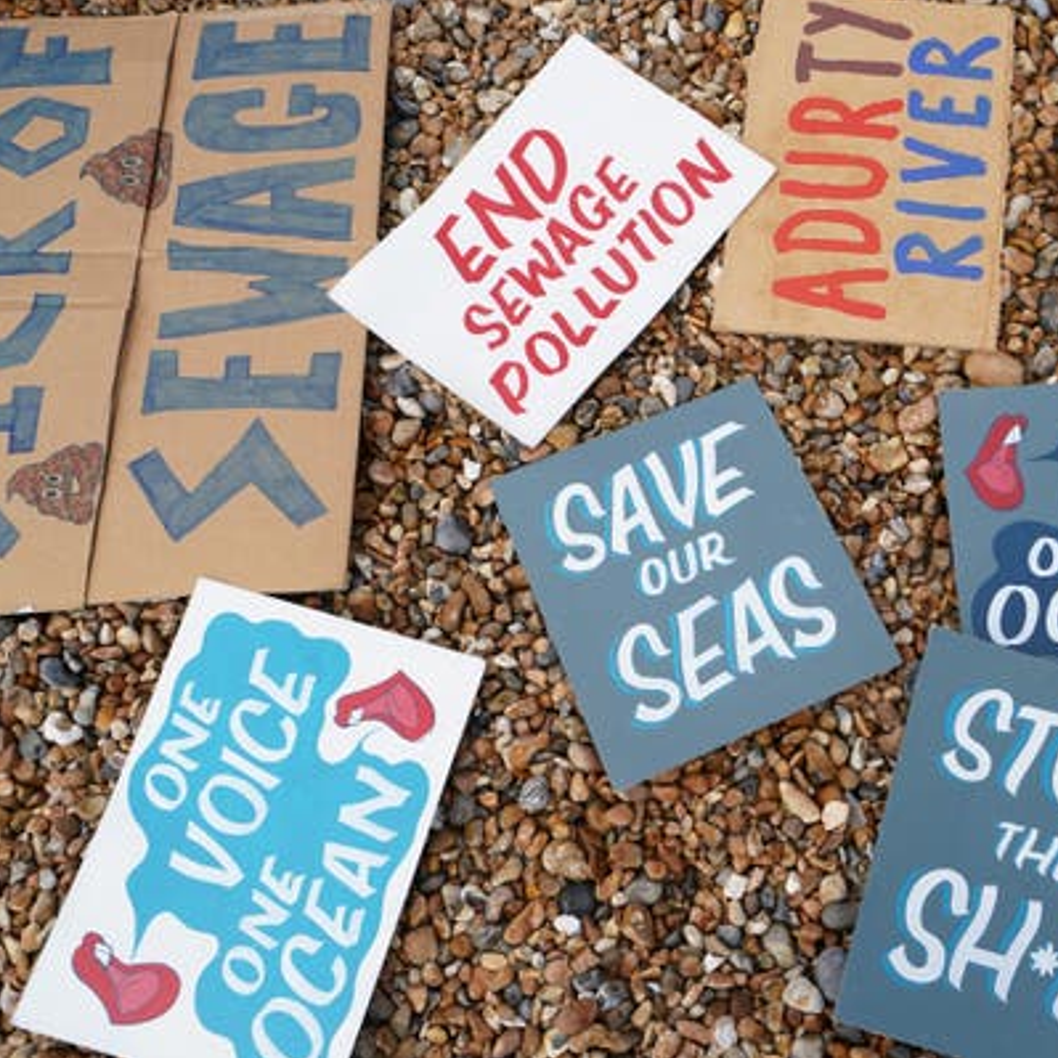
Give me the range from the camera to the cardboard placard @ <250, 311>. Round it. I'd say 238cm.
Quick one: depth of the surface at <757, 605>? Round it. The surface at <757, 605> sits about 220cm away.
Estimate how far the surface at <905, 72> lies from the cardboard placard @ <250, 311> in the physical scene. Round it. Just about 101cm.
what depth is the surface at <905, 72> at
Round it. It's roughly 244cm from the lens.
